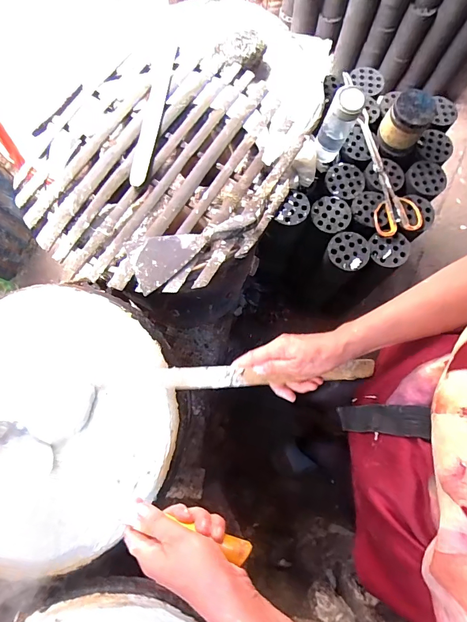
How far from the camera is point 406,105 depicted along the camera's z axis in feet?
2.891

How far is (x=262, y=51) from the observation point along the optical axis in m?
0.909

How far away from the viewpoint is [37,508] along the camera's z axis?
46.9 centimetres

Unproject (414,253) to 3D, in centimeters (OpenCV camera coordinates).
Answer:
(75.3, -23.9, 150.8)

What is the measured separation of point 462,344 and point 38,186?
0.703 m

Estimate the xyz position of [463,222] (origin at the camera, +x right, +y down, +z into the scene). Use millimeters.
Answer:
(1004, -387, 1582)

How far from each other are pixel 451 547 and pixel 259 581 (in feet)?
3.604

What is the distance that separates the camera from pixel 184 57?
29.95 inches

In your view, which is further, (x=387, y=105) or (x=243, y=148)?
(x=387, y=105)

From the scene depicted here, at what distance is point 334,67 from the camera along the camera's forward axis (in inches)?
77.50

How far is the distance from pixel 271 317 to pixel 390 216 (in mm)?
564

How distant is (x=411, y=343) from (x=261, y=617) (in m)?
0.325

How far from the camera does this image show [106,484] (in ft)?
1.588

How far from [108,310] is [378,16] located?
1.805 m

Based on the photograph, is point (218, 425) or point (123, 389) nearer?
point (123, 389)

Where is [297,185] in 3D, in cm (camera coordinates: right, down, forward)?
(15.7, -30.9, 89.3)

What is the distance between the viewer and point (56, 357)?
51.6cm

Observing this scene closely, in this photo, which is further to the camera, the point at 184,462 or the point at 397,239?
the point at 184,462

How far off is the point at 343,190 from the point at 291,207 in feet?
0.521

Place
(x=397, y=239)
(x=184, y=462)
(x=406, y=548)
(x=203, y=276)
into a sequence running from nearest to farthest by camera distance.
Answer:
(x=406, y=548) → (x=203, y=276) → (x=397, y=239) → (x=184, y=462)

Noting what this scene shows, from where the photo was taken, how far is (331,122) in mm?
852

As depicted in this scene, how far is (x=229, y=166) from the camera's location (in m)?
0.651

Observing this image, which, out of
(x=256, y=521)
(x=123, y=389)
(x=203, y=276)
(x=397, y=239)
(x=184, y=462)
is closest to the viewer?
(x=123, y=389)
